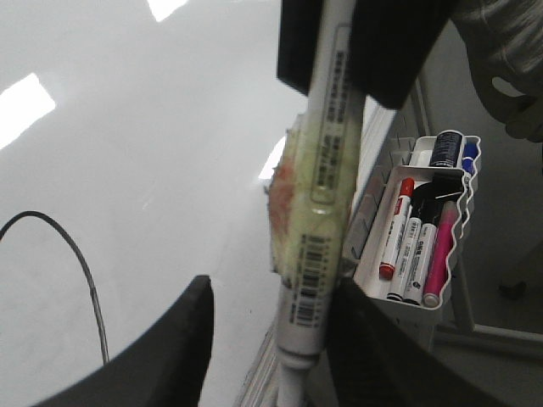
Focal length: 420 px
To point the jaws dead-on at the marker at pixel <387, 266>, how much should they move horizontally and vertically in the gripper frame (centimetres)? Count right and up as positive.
(12.1, -15.4)
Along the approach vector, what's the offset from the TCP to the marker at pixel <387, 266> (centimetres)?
27.2
